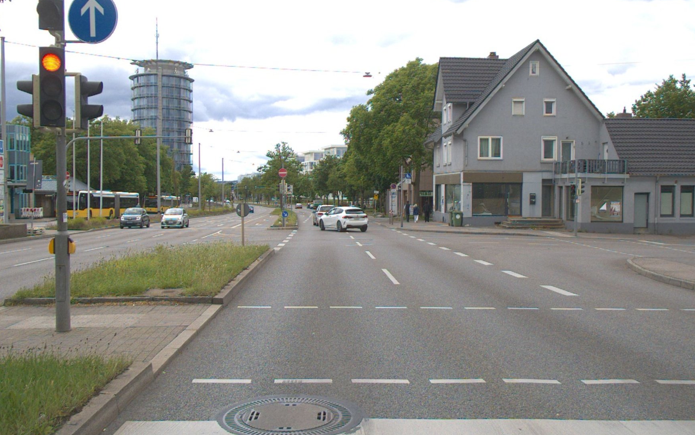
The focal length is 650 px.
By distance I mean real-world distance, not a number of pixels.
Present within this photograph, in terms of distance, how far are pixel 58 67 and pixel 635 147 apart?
134ft

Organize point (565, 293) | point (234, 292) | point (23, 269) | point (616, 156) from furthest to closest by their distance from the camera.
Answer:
point (616, 156) → point (23, 269) → point (565, 293) → point (234, 292)

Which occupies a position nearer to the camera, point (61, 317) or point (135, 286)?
point (61, 317)

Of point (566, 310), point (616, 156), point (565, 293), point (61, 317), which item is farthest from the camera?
point (616, 156)

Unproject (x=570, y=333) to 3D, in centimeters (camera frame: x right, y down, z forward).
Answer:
(277, 137, 807)

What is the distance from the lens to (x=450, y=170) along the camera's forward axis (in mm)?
48380

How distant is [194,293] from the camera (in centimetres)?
987

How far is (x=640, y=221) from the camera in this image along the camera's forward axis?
40547 millimetres

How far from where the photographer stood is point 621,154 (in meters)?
41.4

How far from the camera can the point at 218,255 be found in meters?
14.2

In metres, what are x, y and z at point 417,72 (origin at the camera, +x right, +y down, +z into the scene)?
(6.67, -13.26, 61.84)

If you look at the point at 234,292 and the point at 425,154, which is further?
the point at 425,154

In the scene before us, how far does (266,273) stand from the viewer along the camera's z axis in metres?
14.4

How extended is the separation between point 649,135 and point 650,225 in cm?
605

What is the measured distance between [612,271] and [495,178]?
28.0 metres

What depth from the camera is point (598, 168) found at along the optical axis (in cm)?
3992

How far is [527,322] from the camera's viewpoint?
883 centimetres

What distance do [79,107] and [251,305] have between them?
398 cm

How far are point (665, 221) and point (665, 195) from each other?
1.55 metres

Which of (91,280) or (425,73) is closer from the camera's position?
(91,280)

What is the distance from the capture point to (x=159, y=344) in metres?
6.91

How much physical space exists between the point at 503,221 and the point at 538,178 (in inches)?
145

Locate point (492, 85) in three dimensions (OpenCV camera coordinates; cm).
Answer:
(1010, -870, 4487)
